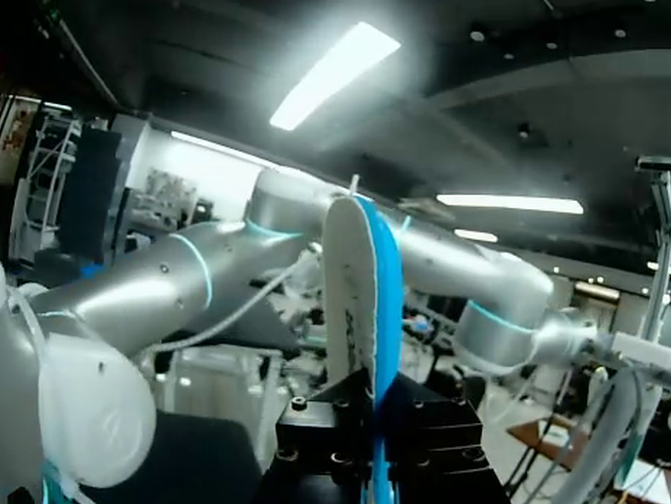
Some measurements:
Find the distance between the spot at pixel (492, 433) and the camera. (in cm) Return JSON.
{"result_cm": 211.0}

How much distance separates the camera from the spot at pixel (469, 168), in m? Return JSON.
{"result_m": 3.724}

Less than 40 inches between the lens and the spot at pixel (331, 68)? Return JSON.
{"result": false}

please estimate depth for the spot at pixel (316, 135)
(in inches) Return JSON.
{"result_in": 172.4}

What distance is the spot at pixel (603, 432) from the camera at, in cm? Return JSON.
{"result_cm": 37.6}

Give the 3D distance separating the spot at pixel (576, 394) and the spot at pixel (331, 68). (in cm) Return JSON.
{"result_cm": 429.1}

